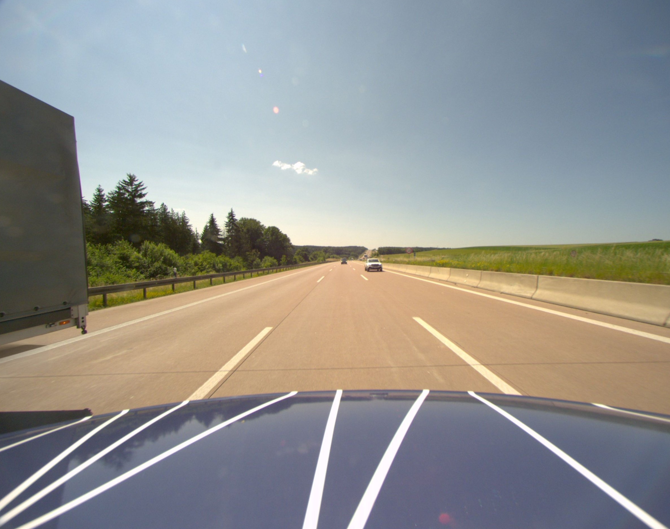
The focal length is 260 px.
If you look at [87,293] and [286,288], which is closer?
[87,293]

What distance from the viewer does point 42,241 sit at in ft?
8.97

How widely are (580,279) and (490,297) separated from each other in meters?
2.93

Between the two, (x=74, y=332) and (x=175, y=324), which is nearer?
(x=74, y=332)

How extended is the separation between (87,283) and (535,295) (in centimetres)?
1112

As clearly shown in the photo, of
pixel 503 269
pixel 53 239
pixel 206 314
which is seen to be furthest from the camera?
pixel 503 269

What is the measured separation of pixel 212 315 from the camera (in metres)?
8.27

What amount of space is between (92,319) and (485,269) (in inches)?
540

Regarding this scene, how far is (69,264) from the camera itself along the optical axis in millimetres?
2977

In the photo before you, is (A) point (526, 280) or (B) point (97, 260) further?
(A) point (526, 280)

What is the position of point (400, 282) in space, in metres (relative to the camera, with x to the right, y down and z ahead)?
(4.33, 1.19, 16.61)

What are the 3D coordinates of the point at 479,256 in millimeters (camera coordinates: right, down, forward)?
(8089, -442, 14053)

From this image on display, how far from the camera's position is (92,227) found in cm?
327

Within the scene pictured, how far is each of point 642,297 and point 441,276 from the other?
11.3 m

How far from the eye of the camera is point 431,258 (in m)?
21.4

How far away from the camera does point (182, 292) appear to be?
50.7ft

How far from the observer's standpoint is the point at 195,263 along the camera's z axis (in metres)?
59.9

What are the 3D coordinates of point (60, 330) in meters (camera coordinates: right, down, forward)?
(-2.99, 0.72, 2.86)

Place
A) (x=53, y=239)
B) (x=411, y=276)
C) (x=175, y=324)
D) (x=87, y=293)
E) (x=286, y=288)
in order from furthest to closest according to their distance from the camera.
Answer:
1. (x=411, y=276)
2. (x=286, y=288)
3. (x=175, y=324)
4. (x=87, y=293)
5. (x=53, y=239)

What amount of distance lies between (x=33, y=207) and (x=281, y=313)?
601 centimetres

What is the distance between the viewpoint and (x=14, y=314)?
2.47 meters

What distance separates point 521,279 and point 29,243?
39.1 feet

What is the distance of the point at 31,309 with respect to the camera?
261 centimetres
